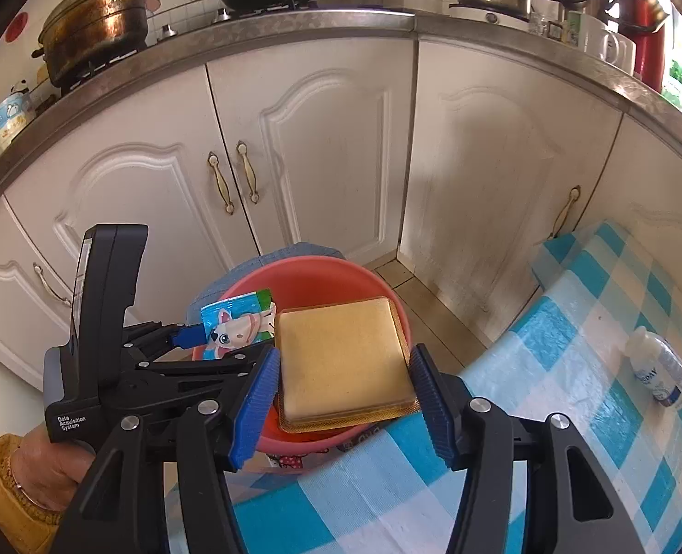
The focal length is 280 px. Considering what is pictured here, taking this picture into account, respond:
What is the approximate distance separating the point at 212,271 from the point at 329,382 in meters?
0.53

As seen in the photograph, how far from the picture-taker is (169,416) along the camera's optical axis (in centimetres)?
9.5

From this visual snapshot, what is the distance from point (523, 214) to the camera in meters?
0.44

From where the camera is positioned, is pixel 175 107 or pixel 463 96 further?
pixel 463 96

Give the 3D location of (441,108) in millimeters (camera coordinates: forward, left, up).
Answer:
(478, -203, 343)

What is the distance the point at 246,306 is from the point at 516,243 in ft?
1.64

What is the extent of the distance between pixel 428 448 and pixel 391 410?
0.05 metres

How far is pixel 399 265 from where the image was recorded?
3.156ft

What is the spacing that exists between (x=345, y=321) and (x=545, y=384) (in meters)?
0.15

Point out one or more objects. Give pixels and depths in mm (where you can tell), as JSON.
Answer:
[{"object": "yellow sleeve", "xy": [10, 481]}, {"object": "flat golden square tray", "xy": [344, 359], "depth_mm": 116}, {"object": "small white bottle", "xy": [662, 373]}, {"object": "blue-and-white checked cloth", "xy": [577, 343], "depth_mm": 160}, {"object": "basin", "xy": [328, 274], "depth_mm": 339}]

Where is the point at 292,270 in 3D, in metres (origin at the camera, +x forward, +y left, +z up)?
(0.334, 0.058, 0.008)

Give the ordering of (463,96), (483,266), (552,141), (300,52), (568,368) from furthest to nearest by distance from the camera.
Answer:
(483,266) → (463,96) → (300,52) → (552,141) → (568,368)

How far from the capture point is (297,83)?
39.5 cm

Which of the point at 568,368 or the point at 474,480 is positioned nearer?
the point at 474,480

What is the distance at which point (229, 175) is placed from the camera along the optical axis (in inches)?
17.63

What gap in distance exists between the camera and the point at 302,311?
0.440 ft

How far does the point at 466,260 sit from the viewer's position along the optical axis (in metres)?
0.64

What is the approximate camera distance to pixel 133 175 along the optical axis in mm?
342
